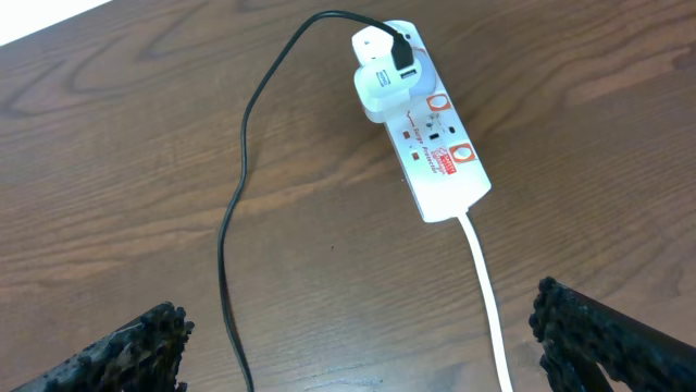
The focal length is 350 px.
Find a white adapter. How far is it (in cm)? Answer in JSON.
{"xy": [405, 97], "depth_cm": 30.5}
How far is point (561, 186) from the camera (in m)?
0.317
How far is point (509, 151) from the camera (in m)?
0.333
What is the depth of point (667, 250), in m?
0.289
